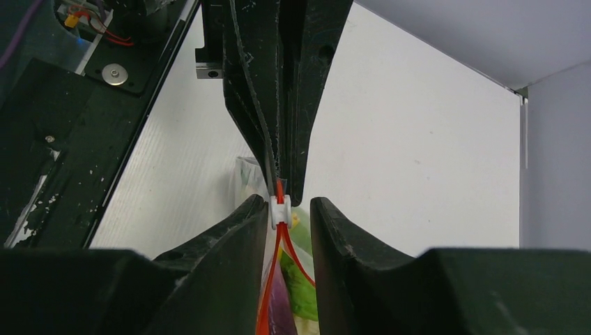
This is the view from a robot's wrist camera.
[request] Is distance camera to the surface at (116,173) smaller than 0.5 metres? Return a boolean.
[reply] true
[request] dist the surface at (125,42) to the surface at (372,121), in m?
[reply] approx. 0.388 metres
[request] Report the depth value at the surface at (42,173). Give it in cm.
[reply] approx. 33.5 centimetres
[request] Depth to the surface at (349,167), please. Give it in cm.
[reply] approx. 48.2 centimetres
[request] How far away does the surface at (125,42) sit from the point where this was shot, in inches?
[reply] approx. 15.3 inches
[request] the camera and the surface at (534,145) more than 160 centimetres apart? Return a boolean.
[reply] false
